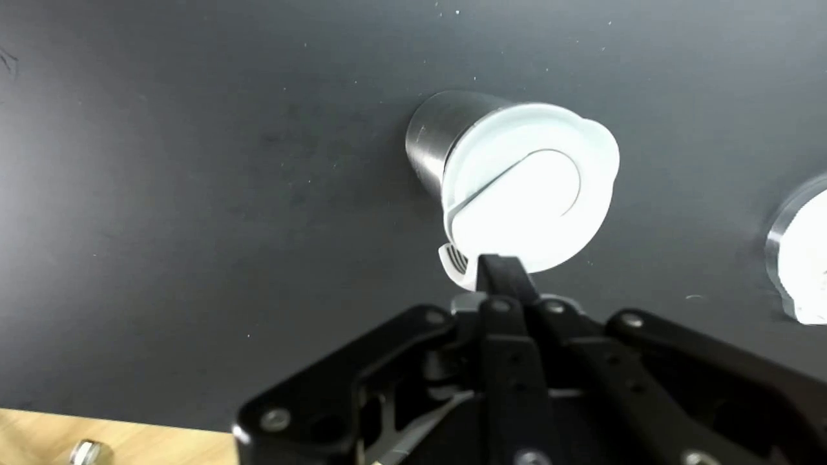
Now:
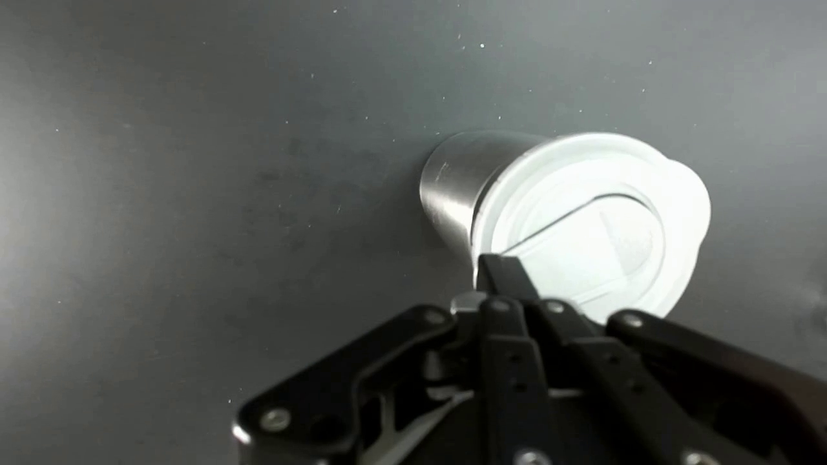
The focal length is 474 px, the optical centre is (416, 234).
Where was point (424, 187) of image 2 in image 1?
[408, 143]
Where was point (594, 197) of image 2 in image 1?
[530, 153]
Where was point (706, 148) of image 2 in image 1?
[660, 100]
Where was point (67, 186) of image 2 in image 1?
[92, 152]
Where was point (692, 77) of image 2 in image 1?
[648, 35]
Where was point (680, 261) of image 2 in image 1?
[596, 200]
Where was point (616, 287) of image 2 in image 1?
[547, 224]
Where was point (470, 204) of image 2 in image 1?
[442, 161]
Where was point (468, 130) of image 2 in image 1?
[446, 91]
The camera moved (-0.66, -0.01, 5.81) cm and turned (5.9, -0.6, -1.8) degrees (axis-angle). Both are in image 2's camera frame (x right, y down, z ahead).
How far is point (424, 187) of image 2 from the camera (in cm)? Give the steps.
Same point in image 1: (408, 143)
Lens distortion: small
Corrected for the turn = (408, 143) rotated by (-5.9, 0.6, 1.8) degrees = (415, 193)
Parallax in x = 415 - 424 = -9 px, too small to triangulate
Depth by eye ≈ 38.8 cm
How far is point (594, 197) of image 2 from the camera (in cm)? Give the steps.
Same point in image 1: (530, 153)
Lens distortion: small
Corrected for the turn = (530, 153) rotated by (-5.9, 0.6, 1.8) degrees = (536, 206)
Parallax in x = 536 - 594 = -58 px
Pixels from centre = 536 - 416 = 120 px
Depth = (focal length * move right - pixels from centre * move ahead) / parallax = (474 * (-0.66) - 120 * 5.81) / (-58) = (-312.84 - 697.2) / (-58) = -1010.04 / (-58) = 17.4 cm
